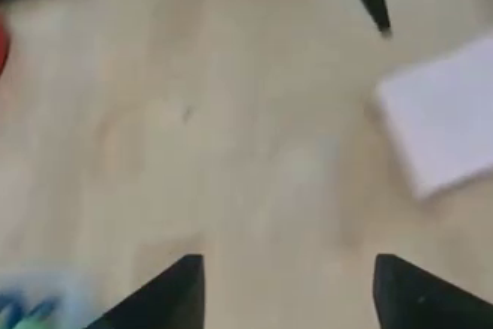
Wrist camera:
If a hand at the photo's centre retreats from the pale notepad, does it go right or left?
left

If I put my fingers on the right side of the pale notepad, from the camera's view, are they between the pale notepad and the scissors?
no

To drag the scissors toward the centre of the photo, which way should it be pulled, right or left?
right

